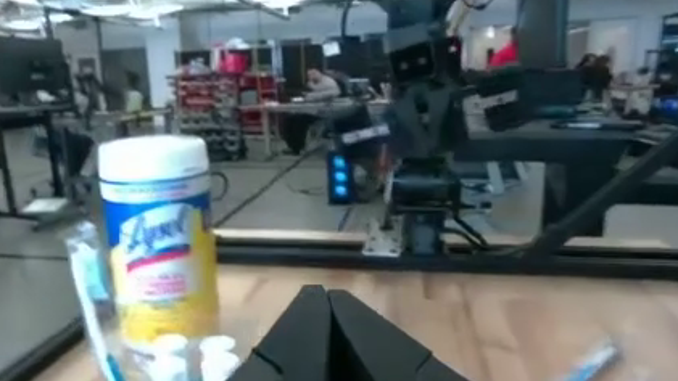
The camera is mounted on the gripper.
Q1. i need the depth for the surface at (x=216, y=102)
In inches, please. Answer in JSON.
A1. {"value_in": 195.9}

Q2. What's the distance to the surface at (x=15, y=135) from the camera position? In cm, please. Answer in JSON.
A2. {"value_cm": 409.2}

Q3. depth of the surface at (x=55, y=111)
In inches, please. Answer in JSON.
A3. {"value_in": 152.9}

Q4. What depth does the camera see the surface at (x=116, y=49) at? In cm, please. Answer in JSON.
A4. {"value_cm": 498.0}

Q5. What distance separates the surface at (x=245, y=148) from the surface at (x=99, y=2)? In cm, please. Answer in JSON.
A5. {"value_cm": 207.5}

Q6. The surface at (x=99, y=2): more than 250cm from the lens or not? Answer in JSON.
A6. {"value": true}

